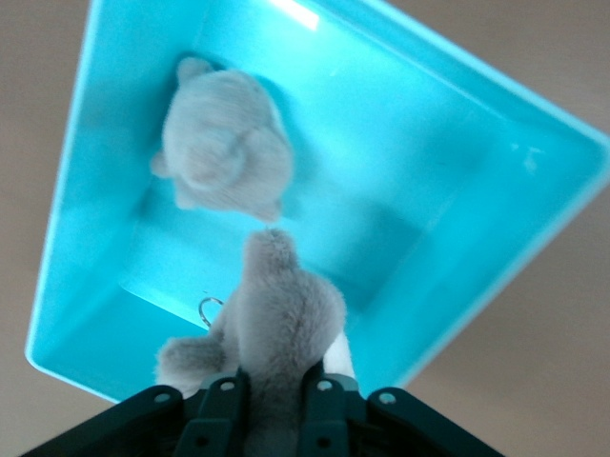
(1) For pixel (12, 283) and pixel (499, 253), how much farther from the camera is the first? (Unit: cm) Use a full sentence.
Solution: From the viewpoint, pixel (12, 283) is farther than pixel (499, 253) by approximately 17.2 centimetres.
(2) I need to know which of pixel (337, 309) and pixel (502, 371) is farther from the camera. Use a full sentence.
Solution: In terms of distance to the camera, between pixel (337, 309) and pixel (502, 371) the larger belongs to pixel (502, 371).
(3) Which is at a greater distance from the camera, pixel (555, 422) or pixel (287, 82)? Use a full sentence.
Solution: Looking at pixel (555, 422) and pixel (287, 82), the one further back is pixel (555, 422).
(4) What's the range from the camera to pixel (284, 327)? (Unit: cm) Use a full sentence.
Solution: Relative to the camera, pixel (284, 327) sits at a depth of 13.2 centimetres.
(5) What's the 3D distance pixel (555, 422) to pixel (12, 283)? (Unit: cm) Use a full sentence.
Solution: The real-world distance between pixel (555, 422) and pixel (12, 283) is approximately 57.7 centimetres.
(6) Distance of pixel (284, 327) relative to pixel (502, 371)? (Unit: cm) Use a full sentence.
Solution: A straight line from pixel (502, 371) to pixel (284, 327) would be 31.5 centimetres long.
